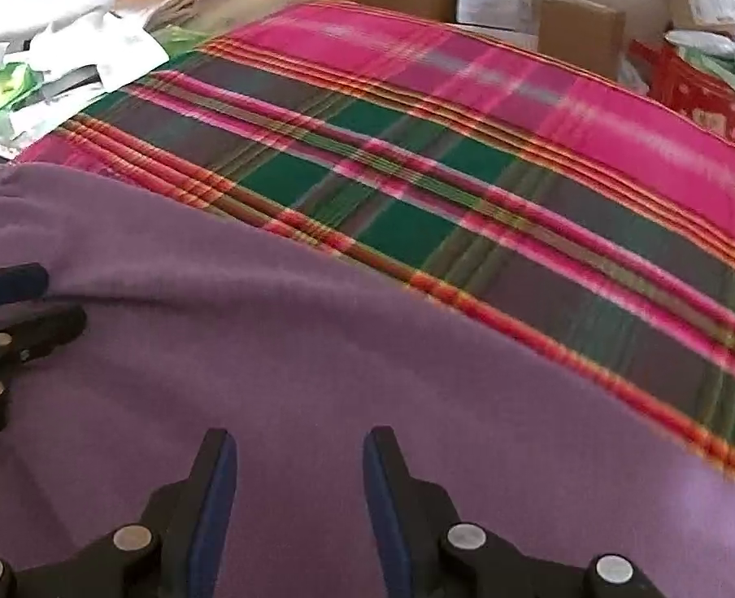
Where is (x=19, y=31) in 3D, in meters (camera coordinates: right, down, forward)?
(-0.886, -0.727, 0.934)

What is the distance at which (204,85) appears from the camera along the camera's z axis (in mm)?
342

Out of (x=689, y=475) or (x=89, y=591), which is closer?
(x=89, y=591)

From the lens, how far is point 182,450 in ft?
0.524

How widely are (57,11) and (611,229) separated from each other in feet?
4.698

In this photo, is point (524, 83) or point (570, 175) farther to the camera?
point (524, 83)

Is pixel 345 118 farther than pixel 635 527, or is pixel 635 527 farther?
pixel 345 118

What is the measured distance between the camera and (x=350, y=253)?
0.228 meters

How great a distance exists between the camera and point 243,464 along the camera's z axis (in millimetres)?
158

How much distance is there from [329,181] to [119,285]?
4.77 inches

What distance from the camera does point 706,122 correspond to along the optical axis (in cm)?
80.0

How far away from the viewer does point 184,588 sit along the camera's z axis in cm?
6.4

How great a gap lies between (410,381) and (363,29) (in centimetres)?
34.3

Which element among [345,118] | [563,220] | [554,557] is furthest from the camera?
[345,118]

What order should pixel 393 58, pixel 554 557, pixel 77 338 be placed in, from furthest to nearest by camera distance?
pixel 393 58
pixel 77 338
pixel 554 557

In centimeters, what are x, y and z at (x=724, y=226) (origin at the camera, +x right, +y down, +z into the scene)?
(22.1, -4.4, 24.5)

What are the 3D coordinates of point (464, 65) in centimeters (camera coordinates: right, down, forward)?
(7.9, -17.9, 35.0)

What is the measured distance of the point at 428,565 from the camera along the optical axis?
7.2cm

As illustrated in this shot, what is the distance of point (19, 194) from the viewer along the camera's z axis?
0.242 metres

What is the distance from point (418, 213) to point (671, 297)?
135 millimetres

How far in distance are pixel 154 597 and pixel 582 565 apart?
13.8 centimetres

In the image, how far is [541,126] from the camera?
0.298m

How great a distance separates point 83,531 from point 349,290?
5.23 inches
